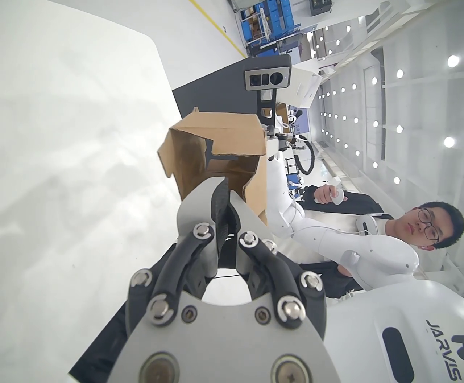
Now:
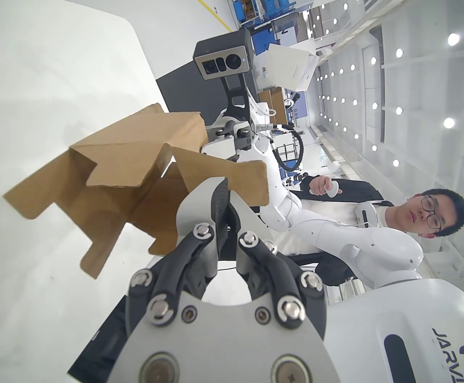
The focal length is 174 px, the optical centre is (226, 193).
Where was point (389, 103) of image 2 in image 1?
[389, 122]
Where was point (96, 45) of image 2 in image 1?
[123, 58]
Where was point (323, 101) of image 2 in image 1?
[325, 117]
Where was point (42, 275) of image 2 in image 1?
[64, 262]
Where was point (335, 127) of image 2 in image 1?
[336, 144]
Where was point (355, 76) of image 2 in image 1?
[356, 95]
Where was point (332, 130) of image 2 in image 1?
[333, 146]
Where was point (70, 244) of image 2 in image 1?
[91, 235]
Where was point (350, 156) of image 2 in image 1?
[351, 172]
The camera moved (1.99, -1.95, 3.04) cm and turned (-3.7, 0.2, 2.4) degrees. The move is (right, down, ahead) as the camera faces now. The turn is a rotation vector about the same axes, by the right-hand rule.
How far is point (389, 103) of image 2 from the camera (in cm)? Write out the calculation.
In image 1: (389, 122)
Lens distortion: too large to triangulate
Depth by eye ≈ 434.7 cm
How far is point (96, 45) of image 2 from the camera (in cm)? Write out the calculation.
In image 1: (123, 58)
Lens distortion: too large to triangulate
Depth by eye ≈ 37.1 cm
